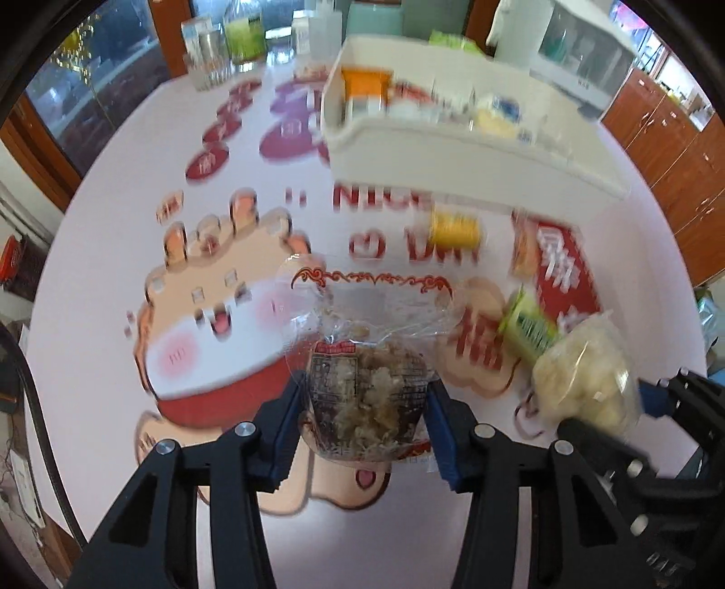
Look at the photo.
Q: Which of the two, the spot at (213, 447) or the spot at (315, 106), is further from the camera?
A. the spot at (315, 106)
B. the spot at (213, 447)
A: A. the spot at (315, 106)
Q: i need the depth for the spot at (419, 504)
A. 9.4 cm
B. 5.5 cm
C. 15.8 cm
D. 3.3 cm
A: C. 15.8 cm
Q: Work out whether the spot at (151, 326) or the spot at (411, 535) is the more distant one.
A. the spot at (411, 535)
B. the spot at (151, 326)
A: B. the spot at (151, 326)
